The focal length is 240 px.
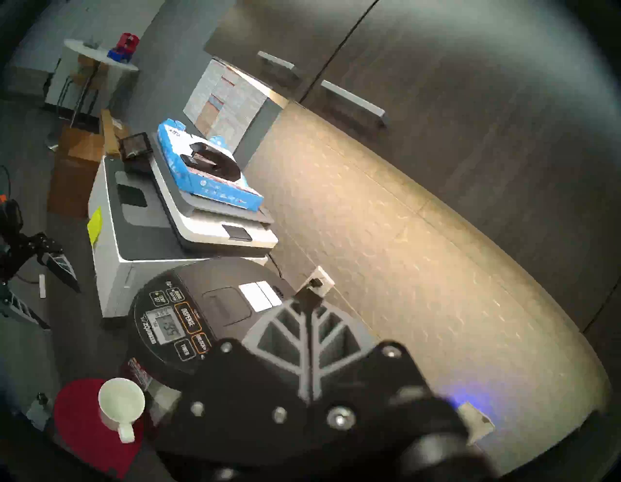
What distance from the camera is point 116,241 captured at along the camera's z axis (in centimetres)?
41.1

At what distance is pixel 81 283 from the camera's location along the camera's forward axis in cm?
49.3

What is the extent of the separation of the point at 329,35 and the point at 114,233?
0.529m

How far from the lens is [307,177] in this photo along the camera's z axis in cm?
76.7

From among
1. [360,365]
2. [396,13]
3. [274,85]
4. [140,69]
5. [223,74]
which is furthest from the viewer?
[140,69]

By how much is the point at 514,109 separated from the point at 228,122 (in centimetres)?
110.1

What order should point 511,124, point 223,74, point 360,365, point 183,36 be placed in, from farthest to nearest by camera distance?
1. point 183,36
2. point 223,74
3. point 511,124
4. point 360,365

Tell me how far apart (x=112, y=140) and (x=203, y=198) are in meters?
1.679

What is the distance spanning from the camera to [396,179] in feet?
2.002

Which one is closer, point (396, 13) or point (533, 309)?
point (396, 13)

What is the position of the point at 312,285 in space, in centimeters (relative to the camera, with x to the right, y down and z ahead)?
(1.6, 15.0, 70.9)

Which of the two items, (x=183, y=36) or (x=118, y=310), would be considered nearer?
(x=118, y=310)

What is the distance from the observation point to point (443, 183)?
241 millimetres

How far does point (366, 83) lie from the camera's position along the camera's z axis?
0.971 ft

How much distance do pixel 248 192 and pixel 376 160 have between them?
0.359 m

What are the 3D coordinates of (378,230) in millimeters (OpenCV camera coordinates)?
(191, -15, 627)

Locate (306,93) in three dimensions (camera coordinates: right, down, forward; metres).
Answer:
(0.000, -0.221, 0.351)

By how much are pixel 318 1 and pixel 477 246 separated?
0.593 m

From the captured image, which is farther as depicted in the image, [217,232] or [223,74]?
[223,74]

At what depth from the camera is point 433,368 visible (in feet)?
1.711

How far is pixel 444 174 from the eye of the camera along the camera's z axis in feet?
0.790

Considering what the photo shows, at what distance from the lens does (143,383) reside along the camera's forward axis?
0.352m

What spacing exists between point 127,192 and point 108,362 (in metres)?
0.392
